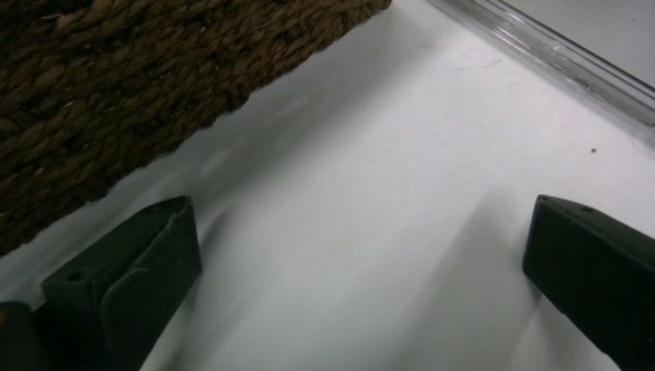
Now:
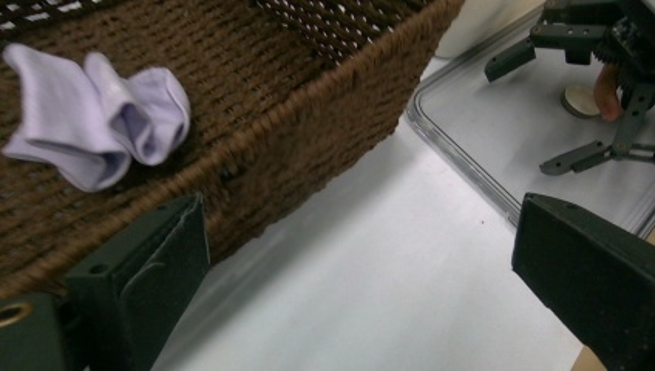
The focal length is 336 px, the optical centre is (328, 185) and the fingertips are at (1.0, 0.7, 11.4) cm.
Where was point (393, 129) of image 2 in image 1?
[389, 1]
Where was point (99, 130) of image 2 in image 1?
out of view
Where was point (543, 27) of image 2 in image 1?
out of view
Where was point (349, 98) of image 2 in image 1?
out of view
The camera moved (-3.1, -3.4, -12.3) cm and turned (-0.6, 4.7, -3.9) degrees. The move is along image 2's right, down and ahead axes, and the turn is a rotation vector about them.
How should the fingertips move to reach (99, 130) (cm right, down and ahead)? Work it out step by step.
In image 1: out of view, so can't triangulate
Depth by eye ≈ 19.3 cm
Right of the camera ≈ -13.3 cm
Down from the camera ≈ -3.2 cm
Offset = (right, down, depth) - fingertips = (-13.3, -3.2, 19.3) - (1.0, 0.7, 11.4) = (-14.3, -3.9, 7.9) cm
Is that point where the fingertips would close? no
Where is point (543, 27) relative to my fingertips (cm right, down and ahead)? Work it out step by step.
In image 1: out of view, so can't triangulate
Depth by eye ≈ 26.4 cm
Right of the camera ≈ 17.1 cm
Down from the camera ≈ -12.6 cm
Offset = (right, down, depth) - fingertips = (17.1, -12.6, 26.4) - (1.0, 0.7, 11.4) = (16.1, -13.3, 15.0) cm
Is that point where the fingertips would close? no
